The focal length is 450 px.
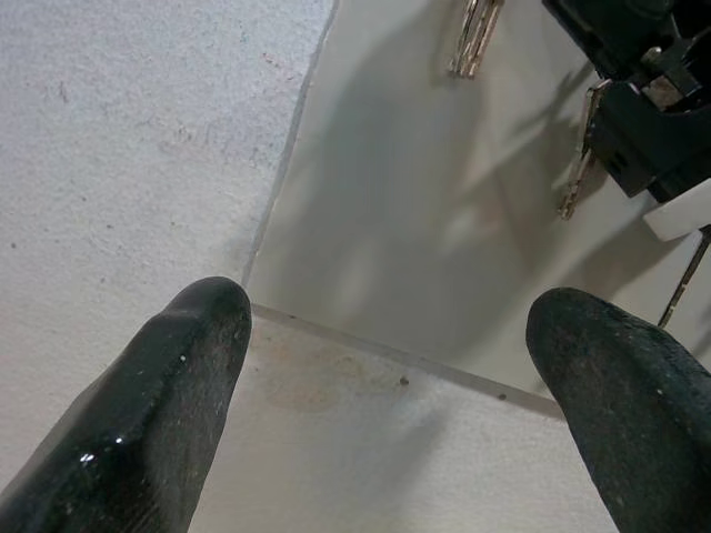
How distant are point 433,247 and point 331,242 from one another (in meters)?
0.04

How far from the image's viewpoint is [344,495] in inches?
9.88

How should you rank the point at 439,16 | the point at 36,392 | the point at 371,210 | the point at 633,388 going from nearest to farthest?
1. the point at 633,388
2. the point at 439,16
3. the point at 371,210
4. the point at 36,392

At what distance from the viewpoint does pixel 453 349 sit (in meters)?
0.22

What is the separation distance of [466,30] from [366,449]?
203 mm

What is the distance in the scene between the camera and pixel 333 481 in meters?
0.25

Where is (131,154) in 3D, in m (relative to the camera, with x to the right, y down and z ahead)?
(-0.097, -0.047, 0.189)

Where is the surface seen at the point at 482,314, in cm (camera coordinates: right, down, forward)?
(5.6, 2.2, 21.0)

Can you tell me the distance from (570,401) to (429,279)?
119mm

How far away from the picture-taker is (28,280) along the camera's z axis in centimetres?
20.8

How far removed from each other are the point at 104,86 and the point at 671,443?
0.693 ft

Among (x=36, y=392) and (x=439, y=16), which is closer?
(x=439, y=16)

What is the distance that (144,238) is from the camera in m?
0.20

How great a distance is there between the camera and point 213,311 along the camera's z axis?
8.2cm

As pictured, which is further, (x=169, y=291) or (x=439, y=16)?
(x=169, y=291)

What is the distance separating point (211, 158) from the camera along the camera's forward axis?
189 mm

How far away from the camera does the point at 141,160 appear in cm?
18.9

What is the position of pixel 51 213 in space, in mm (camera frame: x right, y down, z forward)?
(-138, -23, 198)

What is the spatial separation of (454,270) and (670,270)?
0.314 ft

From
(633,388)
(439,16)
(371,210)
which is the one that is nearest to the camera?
(633,388)

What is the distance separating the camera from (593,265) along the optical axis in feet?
0.66

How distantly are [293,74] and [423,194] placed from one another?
7.1cm

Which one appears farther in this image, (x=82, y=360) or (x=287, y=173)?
(x=82, y=360)
